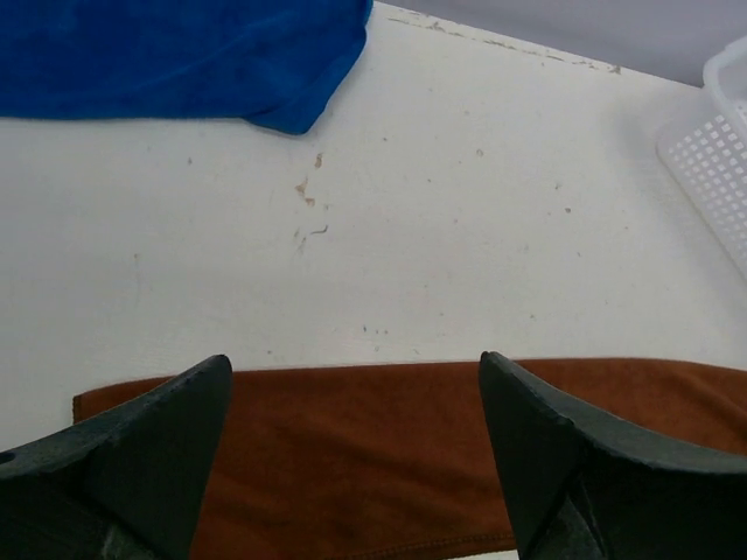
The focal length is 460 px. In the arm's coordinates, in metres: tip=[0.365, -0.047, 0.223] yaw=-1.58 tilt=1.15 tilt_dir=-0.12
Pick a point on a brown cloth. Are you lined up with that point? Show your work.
Brown cloth: at (362, 463)
Spot straight below the gripper: (299, 393)
Error right in the picture: about 0.048 m
Error up in the picture: about -0.051 m
Picture right, in the arm's axes = (cos(yaw), sin(yaw)) = (cos(-1.58), sin(-1.58)) = (-0.009, -1.000)
Picture up, in the arm's axes = (-sin(yaw), cos(yaw)) = (1.000, -0.009)
Move = error right * picture right + error up * picture up = 0.048 * (-0.009, -1.000) + (-0.051) * (1.000, -0.009) = (-0.051, -0.048) m
New position = tip + move = (0.365, -0.047) + (-0.051, -0.048) = (0.314, -0.095) m
Length of the move = sqrt((-0.051)^2 + (-0.048)^2) = 0.070 m
Lined up (within 0.02 m)? 0.070 >= 0.02, so no
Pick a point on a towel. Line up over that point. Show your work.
Towel: at (260, 61)
Spot straight below the gripper: (299, 393)
Error right in the picture: about -0.052 m
Error up in the picture: about 0.276 m
Picture right, in the arm's axes = (cos(yaw), sin(yaw)) = (cos(-1.58), sin(-1.58)) = (-0.009, -1.000)
Picture up, in the arm's axes = (-sin(yaw), cos(yaw)) = (1.000, -0.009)
Move = error right * picture right + error up * picture up = -0.052 * (-0.009, -1.000) + 0.276 * (1.000, -0.009) = (0.276, 0.050) m
New position = tip + move = (0.365, -0.047) + (0.276, 0.050) = (0.641, 0.003) m
Length of the move = sqrt(0.276^2 + 0.050^2) = 0.280 m
Lined up to begin with (within 0.02 m)? 0.280 >= 0.02, so no
